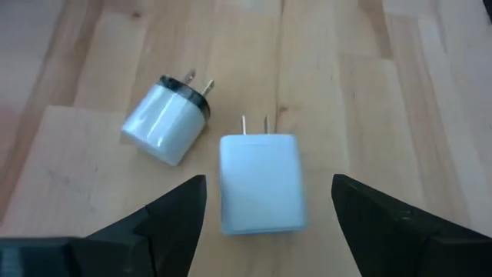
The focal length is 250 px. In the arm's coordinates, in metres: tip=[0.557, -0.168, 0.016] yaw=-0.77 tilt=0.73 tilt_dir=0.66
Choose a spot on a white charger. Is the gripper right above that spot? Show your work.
White charger: at (262, 189)
Spot straight below the gripper: (271, 184)
Gap right in the image: about -0.004 m
Gap up in the image: about -0.003 m
Image right, in the arm's axes = (cos(yaw), sin(yaw)) = (cos(-0.77), sin(-0.77)) = (0.718, -0.696)
Image up, in the arm's axes = (-sin(yaw), cos(yaw)) = (0.696, 0.718)
Move = gap right * image right + gap up * image up = -0.004 * (0.718, -0.696) + (-0.003) * (0.696, 0.718) = (-0.005, 0.001) m
Goal = tip + move = (0.557, -0.168) + (-0.005, 0.001) = (0.552, -0.167) m
Distance to move = sqrt((-0.005)^2 + 0.001^2) = 0.005 m
Lined up (within 0.02 m)? 0.005 < 0.02, so yes
